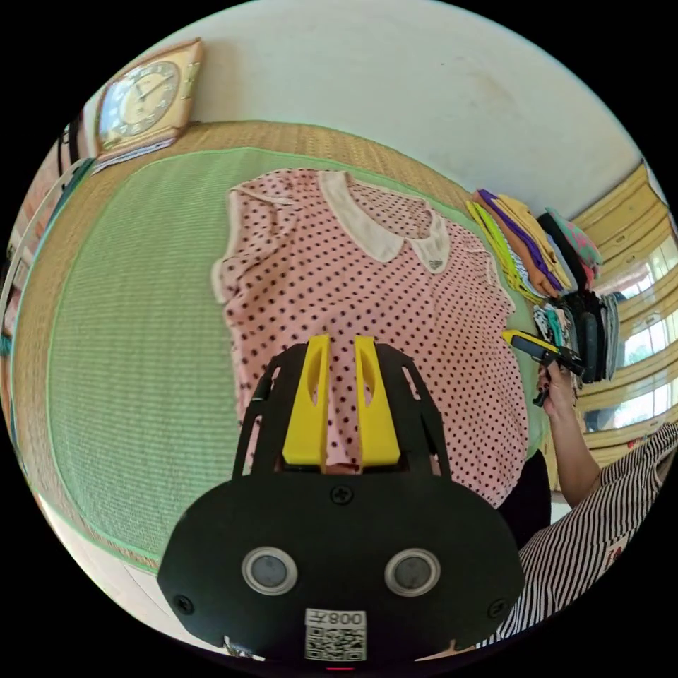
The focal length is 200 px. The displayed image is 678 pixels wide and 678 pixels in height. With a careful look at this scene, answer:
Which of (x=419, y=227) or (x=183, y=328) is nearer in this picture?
(x=183, y=328)

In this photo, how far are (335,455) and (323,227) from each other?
30.1cm

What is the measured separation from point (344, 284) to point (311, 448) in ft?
0.739

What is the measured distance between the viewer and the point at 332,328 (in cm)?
22.4

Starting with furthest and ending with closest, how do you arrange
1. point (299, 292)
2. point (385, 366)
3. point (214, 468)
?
point (299, 292), point (214, 468), point (385, 366)

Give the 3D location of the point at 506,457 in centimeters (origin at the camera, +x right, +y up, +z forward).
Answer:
(31.0, -21.1, 26.1)

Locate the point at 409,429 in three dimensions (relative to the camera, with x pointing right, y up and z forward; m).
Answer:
(0.026, -0.032, 0.070)

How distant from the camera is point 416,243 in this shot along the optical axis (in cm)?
32.2

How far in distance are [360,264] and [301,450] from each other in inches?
10.33

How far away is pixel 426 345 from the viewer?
0.273m

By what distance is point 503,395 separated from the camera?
0.307 metres

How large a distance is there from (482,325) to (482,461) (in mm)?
255

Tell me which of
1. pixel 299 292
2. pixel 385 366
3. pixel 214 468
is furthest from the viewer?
pixel 299 292

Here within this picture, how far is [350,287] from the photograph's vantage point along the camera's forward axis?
256mm

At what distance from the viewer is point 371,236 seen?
29.4cm

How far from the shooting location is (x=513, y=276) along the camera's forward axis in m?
0.450

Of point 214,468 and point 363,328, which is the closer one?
point 214,468

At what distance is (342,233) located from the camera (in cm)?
27.8

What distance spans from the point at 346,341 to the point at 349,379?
0.144 ft

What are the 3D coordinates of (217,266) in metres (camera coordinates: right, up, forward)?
(-0.135, 0.084, 0.179)

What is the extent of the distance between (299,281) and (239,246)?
9.8 cm

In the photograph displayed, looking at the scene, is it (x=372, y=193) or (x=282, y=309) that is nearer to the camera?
(x=282, y=309)

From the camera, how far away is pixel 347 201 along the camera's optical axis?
0.299m
